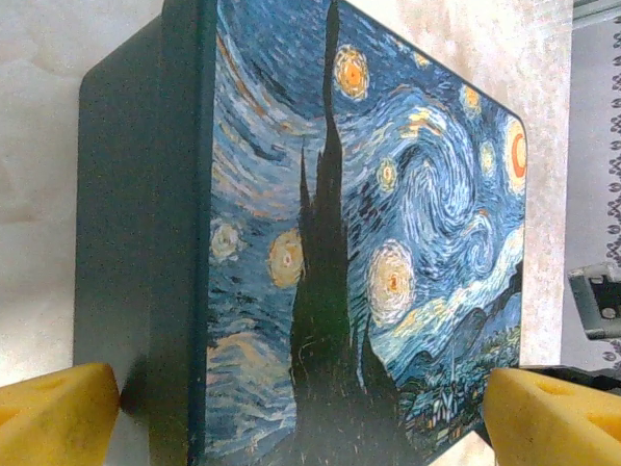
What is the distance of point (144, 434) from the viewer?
86 mm

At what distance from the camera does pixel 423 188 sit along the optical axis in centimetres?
12.2

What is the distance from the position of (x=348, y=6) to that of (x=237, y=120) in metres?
0.044

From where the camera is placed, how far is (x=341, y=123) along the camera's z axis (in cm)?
9.4

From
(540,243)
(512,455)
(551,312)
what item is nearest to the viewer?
(512,455)

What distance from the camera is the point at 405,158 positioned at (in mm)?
114

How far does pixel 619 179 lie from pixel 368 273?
644 mm

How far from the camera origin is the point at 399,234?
0.374 ft

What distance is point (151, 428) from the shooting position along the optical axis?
0.259 ft

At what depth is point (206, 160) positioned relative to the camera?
0.070m

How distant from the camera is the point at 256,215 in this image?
0.078 metres

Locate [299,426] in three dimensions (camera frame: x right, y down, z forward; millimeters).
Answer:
(-2, 42, 88)

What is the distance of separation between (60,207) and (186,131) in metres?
0.072

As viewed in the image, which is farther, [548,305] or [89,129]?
[548,305]

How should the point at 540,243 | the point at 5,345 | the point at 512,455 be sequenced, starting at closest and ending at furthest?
the point at 512,455 < the point at 5,345 < the point at 540,243

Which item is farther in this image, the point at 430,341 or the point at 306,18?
the point at 430,341

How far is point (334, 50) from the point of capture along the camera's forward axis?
9.1cm

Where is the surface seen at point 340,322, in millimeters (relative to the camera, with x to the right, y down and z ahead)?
(7, 21, 97)

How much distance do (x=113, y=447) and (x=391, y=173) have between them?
0.099m

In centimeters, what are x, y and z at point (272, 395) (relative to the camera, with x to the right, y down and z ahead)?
(-0.8, 3.3, 8.2)

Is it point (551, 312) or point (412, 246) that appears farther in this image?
point (551, 312)

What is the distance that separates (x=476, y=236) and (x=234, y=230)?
0.354 ft

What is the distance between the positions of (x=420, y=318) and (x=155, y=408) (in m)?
0.079
